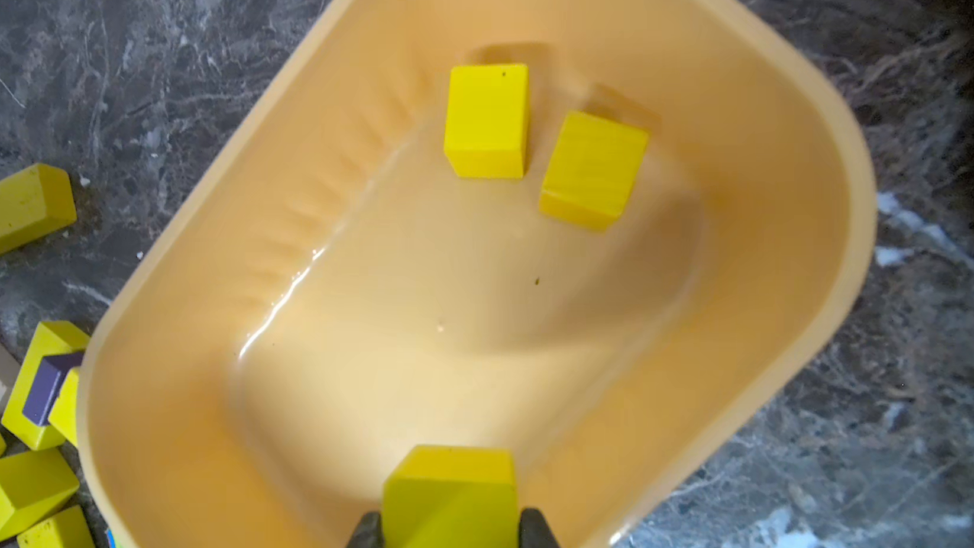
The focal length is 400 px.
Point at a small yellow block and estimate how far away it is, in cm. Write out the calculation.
Position in the image: (487, 112)
Opposite edges: (446, 120), (528, 121)
Span in the image = sqrt((528 - 446)**2 + (121 - 120)**2) = 82 px
True span ~ 3.1 cm
Depth = focal length * true span / span in the image = 400 * 3.1 / 82 = 15.1 cm
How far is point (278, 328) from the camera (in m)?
0.199
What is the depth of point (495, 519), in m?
0.084
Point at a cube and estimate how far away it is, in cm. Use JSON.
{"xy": [22, 487], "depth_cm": 20.9}
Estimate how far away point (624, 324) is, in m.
0.165
